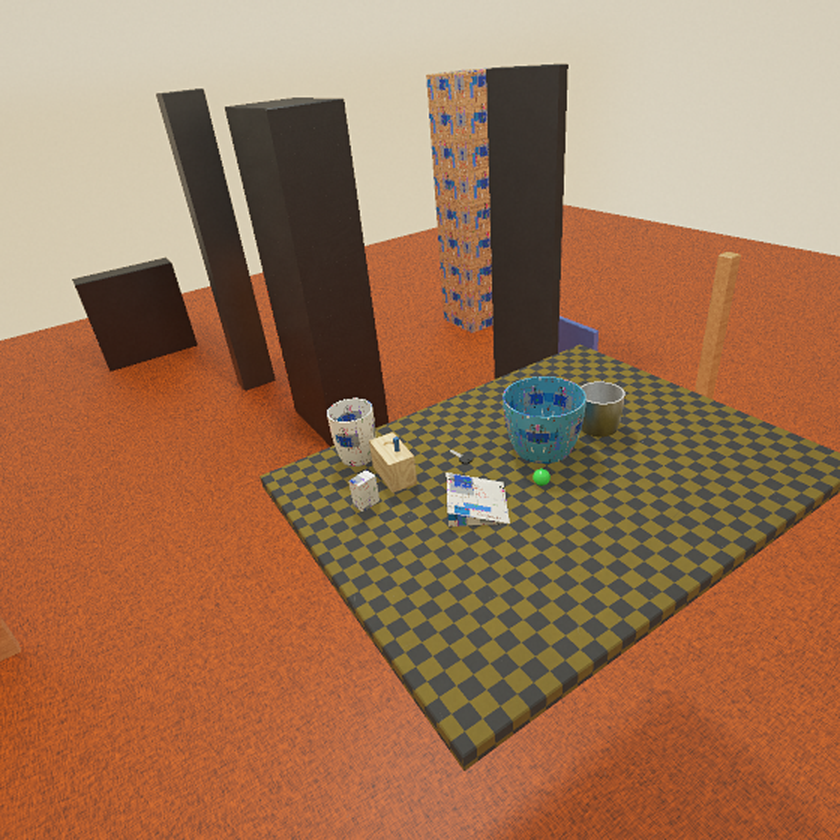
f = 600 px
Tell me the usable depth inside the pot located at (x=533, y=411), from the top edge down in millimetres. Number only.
104
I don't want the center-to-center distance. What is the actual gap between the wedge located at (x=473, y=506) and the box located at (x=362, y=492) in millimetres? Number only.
115
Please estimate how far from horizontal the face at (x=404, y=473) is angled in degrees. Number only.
90
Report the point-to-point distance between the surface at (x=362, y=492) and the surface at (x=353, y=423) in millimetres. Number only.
133
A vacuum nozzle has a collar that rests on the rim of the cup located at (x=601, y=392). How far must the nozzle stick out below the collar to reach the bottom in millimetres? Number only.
70
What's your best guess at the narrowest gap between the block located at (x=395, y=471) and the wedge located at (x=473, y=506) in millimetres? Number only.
53
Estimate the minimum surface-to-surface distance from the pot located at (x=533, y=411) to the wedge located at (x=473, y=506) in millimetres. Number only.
72
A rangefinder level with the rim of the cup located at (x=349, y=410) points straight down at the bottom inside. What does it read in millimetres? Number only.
101
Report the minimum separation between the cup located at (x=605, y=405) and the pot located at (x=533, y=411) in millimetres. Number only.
14
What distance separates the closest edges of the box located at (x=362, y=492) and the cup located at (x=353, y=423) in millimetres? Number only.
82
